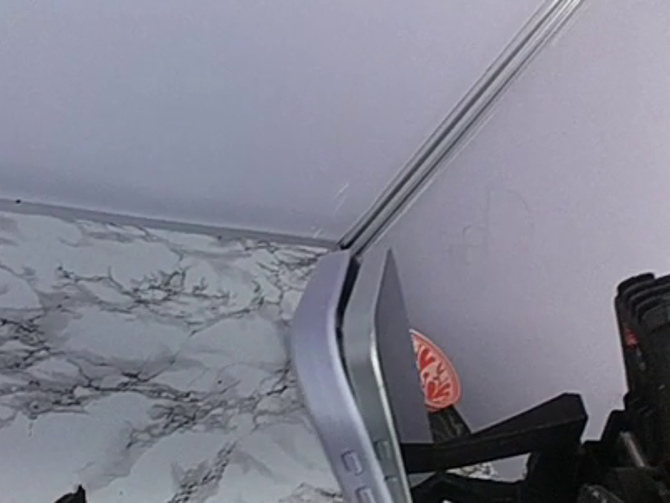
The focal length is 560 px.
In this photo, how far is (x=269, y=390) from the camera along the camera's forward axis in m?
0.544

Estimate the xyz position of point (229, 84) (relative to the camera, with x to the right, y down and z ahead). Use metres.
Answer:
(-0.111, -0.176, 0.571)

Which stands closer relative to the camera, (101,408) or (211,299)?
(101,408)

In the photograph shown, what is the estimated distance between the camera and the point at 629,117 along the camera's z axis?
0.678 metres

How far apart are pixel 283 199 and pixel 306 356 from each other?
63.8cm

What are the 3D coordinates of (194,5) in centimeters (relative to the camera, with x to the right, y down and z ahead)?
(-13.0, -22.7, 47.9)

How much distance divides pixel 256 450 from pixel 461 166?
54.0 centimetres

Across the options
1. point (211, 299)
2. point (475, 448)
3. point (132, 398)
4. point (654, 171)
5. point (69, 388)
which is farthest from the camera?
point (654, 171)

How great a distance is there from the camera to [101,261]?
0.520 metres

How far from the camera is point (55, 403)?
37.8cm

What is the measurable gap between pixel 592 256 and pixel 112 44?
62.7 centimetres

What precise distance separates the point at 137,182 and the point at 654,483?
56.7 centimetres

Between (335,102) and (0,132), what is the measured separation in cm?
38.9

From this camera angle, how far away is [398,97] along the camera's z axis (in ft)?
2.403

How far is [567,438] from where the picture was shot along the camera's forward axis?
208 millimetres

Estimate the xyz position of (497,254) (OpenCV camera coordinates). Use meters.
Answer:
(0.233, 0.005, 0.790)

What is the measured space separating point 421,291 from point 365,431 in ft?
2.440

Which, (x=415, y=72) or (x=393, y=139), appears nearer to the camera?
(x=415, y=72)

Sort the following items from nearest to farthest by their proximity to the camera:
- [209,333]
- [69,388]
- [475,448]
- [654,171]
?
1. [475,448]
2. [69,388]
3. [209,333]
4. [654,171]

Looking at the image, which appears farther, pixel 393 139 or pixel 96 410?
pixel 393 139

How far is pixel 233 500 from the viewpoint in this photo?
416mm

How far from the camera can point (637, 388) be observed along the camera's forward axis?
0.158 meters

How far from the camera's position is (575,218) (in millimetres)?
719
